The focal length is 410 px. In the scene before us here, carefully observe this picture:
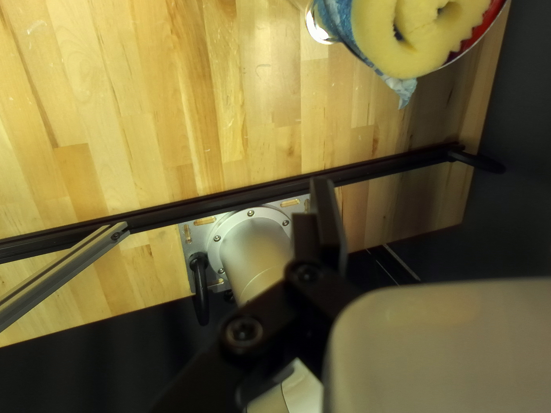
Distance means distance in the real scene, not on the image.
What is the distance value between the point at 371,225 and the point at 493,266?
0.713ft

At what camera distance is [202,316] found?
0.582 m

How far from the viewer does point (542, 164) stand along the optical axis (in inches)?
21.71

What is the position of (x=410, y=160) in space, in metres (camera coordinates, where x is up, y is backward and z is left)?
(0.066, -0.582, -0.193)

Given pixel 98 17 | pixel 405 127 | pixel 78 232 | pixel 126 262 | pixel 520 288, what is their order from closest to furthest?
pixel 520 288, pixel 98 17, pixel 78 232, pixel 126 262, pixel 405 127

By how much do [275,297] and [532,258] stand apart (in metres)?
0.622

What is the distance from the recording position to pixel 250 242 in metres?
0.470

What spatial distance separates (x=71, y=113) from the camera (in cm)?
41.6

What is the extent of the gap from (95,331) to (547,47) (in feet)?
2.890

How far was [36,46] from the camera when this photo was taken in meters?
0.377

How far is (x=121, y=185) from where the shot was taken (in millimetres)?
470

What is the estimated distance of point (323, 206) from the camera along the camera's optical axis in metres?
0.122

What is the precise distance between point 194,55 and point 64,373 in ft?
2.054

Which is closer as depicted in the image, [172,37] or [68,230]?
[172,37]

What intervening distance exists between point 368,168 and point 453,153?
0.432 feet

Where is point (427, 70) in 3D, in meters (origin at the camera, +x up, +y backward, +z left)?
(0.095, -0.284, -0.106)

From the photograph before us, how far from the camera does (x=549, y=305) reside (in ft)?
0.243

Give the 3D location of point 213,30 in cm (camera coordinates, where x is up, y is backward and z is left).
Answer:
(18.4, -42.2, 6.4)

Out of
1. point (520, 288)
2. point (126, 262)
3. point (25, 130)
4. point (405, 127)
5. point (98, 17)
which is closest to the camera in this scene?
point (520, 288)

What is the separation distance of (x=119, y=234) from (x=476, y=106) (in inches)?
20.41

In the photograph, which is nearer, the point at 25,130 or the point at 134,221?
the point at 25,130

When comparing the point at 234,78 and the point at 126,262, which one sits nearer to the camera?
the point at 234,78

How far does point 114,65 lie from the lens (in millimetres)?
407
